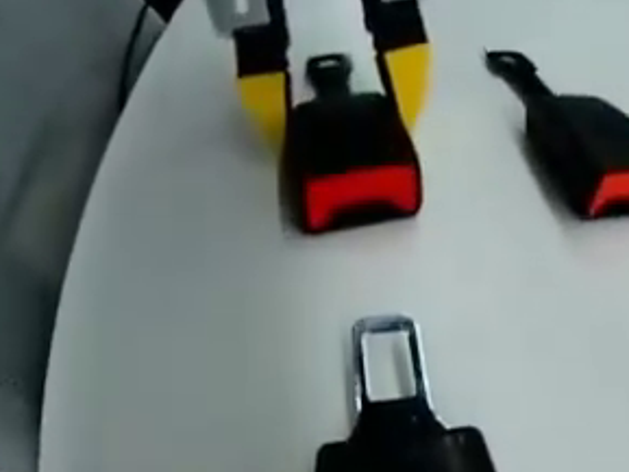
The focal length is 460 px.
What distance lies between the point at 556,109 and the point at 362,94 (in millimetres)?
92

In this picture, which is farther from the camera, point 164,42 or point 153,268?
point 164,42

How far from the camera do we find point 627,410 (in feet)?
0.39

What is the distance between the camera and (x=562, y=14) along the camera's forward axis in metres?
0.34

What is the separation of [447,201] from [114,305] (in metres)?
0.15

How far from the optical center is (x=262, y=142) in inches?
9.55

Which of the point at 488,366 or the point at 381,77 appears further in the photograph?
the point at 381,77

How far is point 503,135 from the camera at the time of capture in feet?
0.72

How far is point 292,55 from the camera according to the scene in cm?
31.2

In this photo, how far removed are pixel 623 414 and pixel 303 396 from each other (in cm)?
11.0

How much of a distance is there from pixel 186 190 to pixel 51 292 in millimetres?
95

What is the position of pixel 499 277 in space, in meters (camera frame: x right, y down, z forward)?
(0.069, 0.014, 0.163)

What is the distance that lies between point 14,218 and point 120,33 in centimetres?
23.9

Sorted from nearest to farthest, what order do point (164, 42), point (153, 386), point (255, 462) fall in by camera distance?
point (255, 462), point (153, 386), point (164, 42)

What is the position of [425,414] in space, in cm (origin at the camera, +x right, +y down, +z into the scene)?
(3.2, 5.1, 12.3)

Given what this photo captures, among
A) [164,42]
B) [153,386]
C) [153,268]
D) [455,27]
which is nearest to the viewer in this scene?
[153,386]

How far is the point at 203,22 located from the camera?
1.314ft

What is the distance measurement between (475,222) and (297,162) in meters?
0.08

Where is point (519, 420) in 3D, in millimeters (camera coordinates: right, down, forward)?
(64, 57, 126)

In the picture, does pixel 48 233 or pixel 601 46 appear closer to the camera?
pixel 48 233

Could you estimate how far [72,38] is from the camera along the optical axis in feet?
1.05

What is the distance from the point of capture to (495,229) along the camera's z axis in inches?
7.07

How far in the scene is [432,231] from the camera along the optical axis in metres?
0.18
